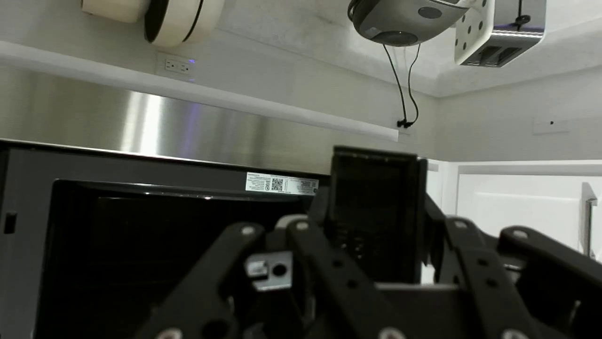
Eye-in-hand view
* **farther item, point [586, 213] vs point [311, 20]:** Point [311, 20].
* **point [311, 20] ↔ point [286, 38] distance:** 13.0 centimetres.
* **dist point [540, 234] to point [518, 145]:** 140.3 centimetres.
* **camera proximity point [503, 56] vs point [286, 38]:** Point [503, 56].
